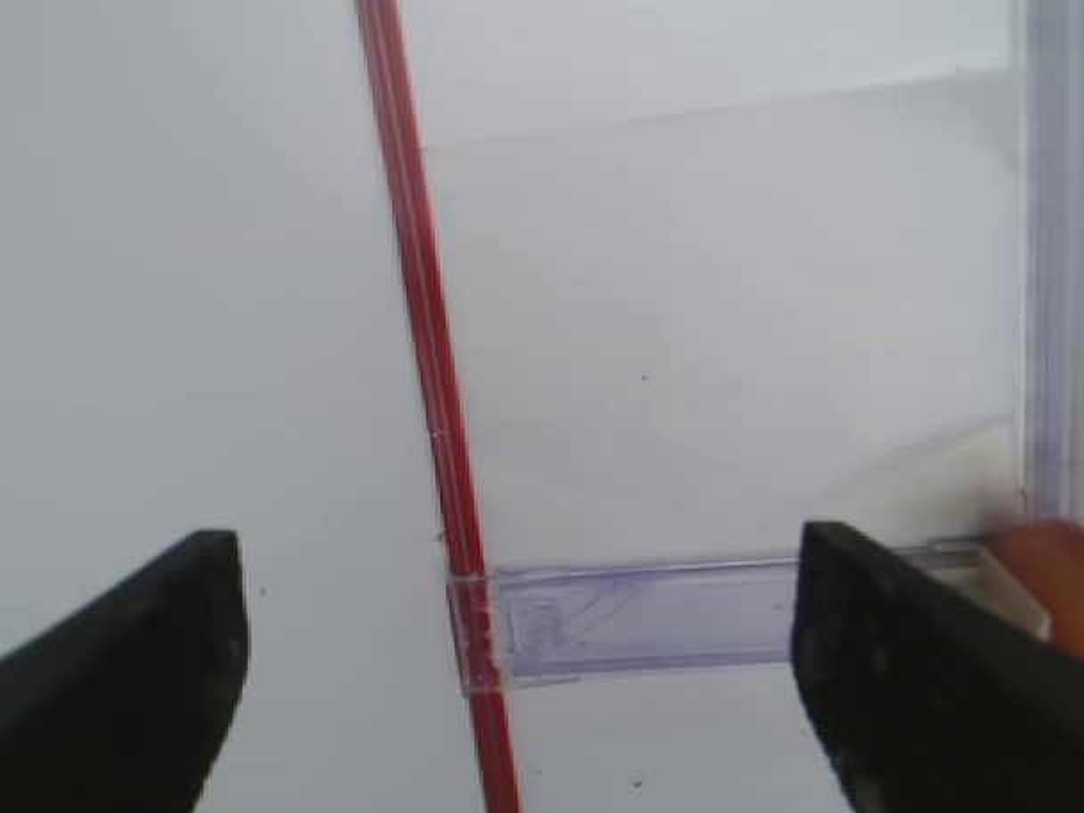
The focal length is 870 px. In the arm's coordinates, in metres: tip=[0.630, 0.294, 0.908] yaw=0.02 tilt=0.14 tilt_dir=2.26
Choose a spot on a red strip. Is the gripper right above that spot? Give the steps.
Red strip: at (380, 25)
Going straight down, the gripper lands at: (554, 361)
Offset right in the image ≈ -0.046 m
Offset up in the image ≈ 0.089 m
Image right, in the arm's axes = (cos(yaw), sin(yaw)) = (cos(0.02), sin(0.02)) = (1.000, 0.020)
Image up, in the arm's axes = (-sin(yaw), cos(yaw)) = (-0.020, 1.000)
Move = offset right · image right + offset up · image up = -0.046 · (1.000, 0.020) + 0.089 · (-0.020, 1.000) = (-0.048, 0.088) m
Goal = tip + move = (0.630, 0.294) + (-0.048, 0.088) = (0.582, 0.382) m
Distance to move = √((-0.048)² + 0.088²) = 0.100 m
Lined up (within 0.02 m)? 0.100 ≥ 0.02, so no
